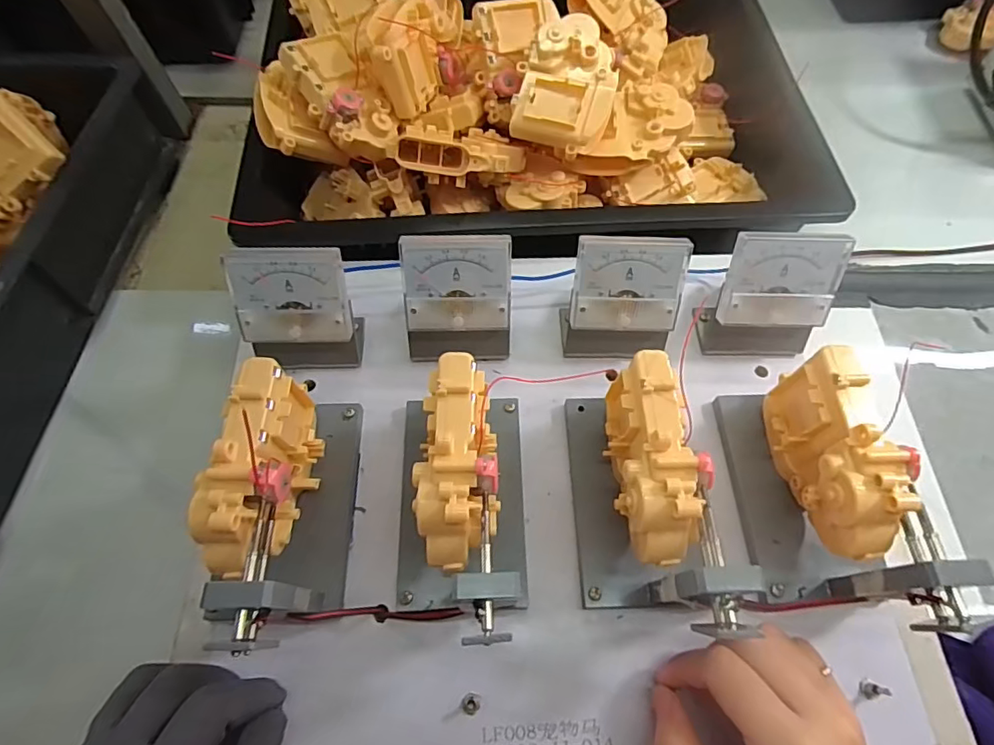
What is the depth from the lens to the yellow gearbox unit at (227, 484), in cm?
26.9
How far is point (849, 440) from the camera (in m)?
0.252
